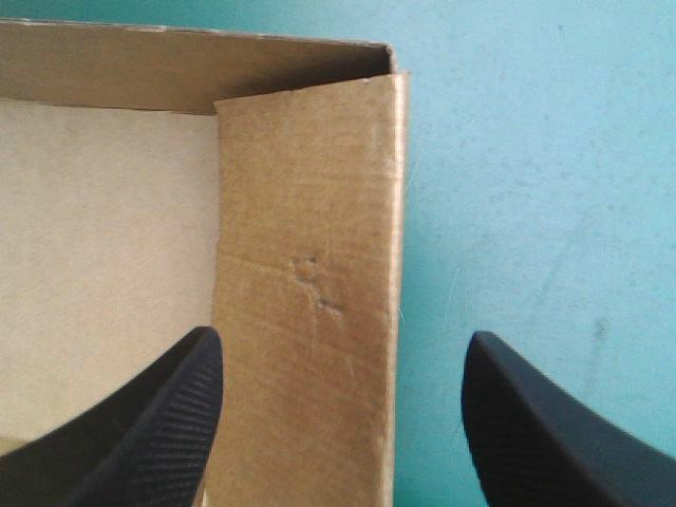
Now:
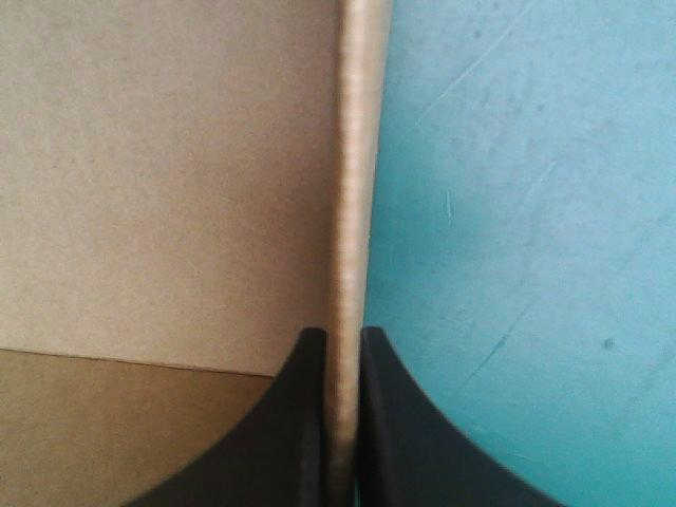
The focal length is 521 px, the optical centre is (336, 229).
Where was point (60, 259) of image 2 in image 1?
hidden
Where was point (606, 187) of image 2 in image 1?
[500, 274]
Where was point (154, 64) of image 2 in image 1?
[189, 267]
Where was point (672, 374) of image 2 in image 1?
[597, 396]
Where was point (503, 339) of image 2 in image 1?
hidden
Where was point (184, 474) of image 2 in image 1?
on the gripper
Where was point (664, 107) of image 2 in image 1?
[518, 215]
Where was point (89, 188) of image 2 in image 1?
hidden
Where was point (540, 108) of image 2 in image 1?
[439, 234]
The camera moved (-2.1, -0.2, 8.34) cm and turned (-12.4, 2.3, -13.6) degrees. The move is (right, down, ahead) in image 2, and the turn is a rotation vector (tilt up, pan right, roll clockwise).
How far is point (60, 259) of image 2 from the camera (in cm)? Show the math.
Match in image 1: hidden, so can't triangulate
Depth by eye ≈ 19.1 cm
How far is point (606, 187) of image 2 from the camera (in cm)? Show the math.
Match in image 1: (500, 274)
Lens distortion: small
Corrected for the turn = (500, 274) rotated by (12.4, -2.3, 13.6) degrees = (475, 196)
Disparity in x = 475 − 606 = -131 px
Pixels from centre = 475 − 336 = 139 px
Depth = (focal length × move right − pixels from centre × move ahead) / disparity = (521 × (-2.1) − 139 × 8.34) / (-131) = (-1094.1 − 1159.26) / (-131) = -2253.36 / (-131) = 17.2 cm
